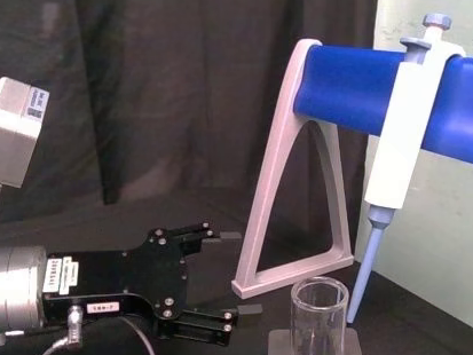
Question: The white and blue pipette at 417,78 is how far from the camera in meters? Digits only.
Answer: 0.31

